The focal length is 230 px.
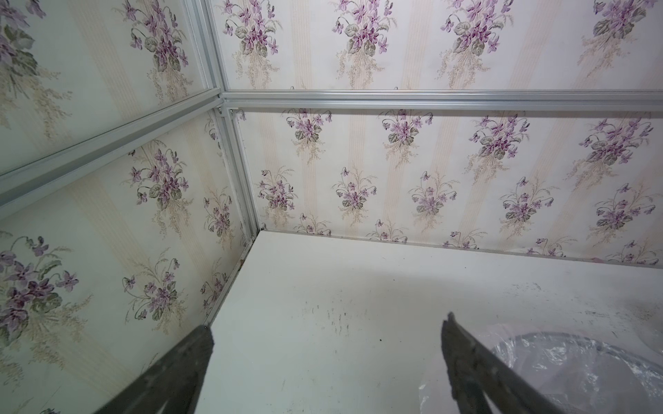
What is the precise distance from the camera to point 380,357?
0.45 meters

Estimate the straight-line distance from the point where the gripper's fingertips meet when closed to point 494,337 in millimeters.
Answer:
202

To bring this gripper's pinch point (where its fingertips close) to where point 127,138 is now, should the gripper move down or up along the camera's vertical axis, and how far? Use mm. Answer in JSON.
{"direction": "up", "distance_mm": 136}

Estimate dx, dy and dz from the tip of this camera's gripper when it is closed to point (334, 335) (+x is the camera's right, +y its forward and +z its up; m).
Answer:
(0.014, 0.389, -0.207)

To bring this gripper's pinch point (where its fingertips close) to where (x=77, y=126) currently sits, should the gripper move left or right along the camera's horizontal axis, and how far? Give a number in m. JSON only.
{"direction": "left", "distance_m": 0.309}

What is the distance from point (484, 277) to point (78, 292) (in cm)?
78.0

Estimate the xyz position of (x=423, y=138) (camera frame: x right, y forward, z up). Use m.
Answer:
(0.229, 0.555, 0.147)

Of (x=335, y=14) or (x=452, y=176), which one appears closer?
(x=335, y=14)

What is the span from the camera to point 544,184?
574mm

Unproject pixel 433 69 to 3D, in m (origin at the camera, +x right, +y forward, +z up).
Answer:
(0.219, 0.480, 0.261)

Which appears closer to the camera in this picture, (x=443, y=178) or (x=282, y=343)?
(x=282, y=343)

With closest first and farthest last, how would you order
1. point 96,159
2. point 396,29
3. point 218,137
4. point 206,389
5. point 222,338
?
point 96,159
point 206,389
point 396,29
point 222,338
point 218,137

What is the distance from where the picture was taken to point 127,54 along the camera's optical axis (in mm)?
338

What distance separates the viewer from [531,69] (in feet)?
1.51

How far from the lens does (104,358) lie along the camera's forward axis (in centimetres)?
34.4

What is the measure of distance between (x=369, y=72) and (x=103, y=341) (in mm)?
635

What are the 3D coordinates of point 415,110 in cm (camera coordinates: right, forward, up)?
(19.9, 52.6, 19.8)

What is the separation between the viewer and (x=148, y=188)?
1.274 ft

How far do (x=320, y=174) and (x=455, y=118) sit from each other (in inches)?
13.54

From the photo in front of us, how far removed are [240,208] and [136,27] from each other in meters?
0.43

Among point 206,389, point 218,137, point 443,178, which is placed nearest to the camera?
point 206,389

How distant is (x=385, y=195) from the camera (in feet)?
2.12

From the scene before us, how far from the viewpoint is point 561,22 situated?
1.378ft

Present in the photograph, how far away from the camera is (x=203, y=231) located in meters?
0.54

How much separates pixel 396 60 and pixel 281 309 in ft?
1.84

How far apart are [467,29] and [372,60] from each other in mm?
179

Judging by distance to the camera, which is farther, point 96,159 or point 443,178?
point 443,178
